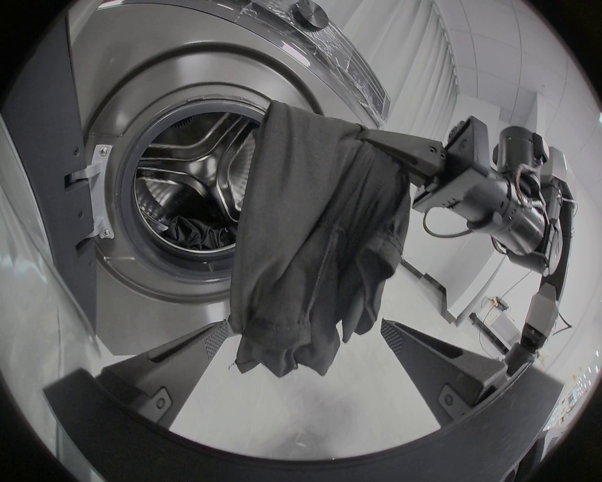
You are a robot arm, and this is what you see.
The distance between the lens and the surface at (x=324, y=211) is 12.3 centimetres.
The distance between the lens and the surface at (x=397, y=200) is 11.6 centimetres.
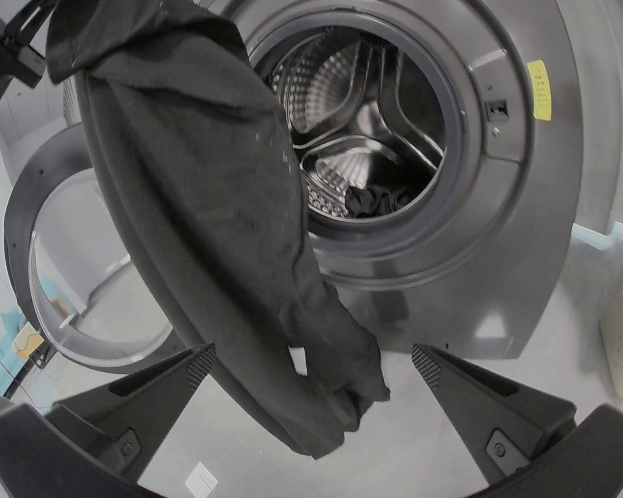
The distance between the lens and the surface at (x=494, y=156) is 16.0 centimetres.
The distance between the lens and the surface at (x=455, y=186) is 19.9 centimetres.
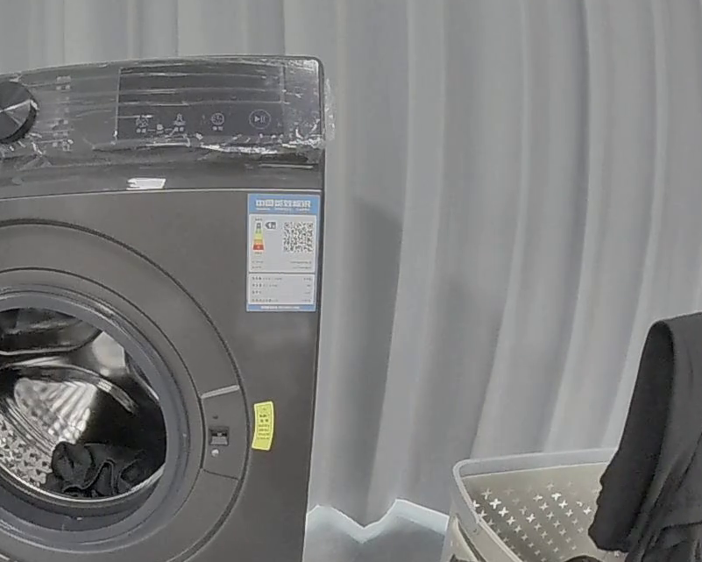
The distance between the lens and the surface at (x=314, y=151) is 41.2 centimetres.
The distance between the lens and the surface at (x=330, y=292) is 93.5 centimetres.
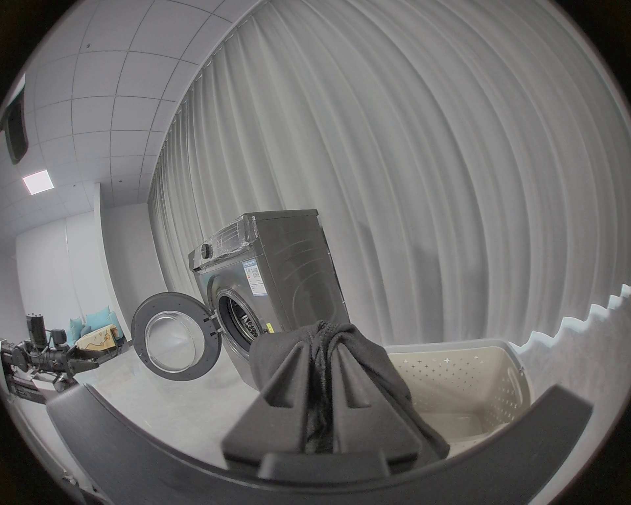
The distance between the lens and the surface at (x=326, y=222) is 77.5 centimetres.
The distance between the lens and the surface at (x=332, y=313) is 69.8 centimetres.
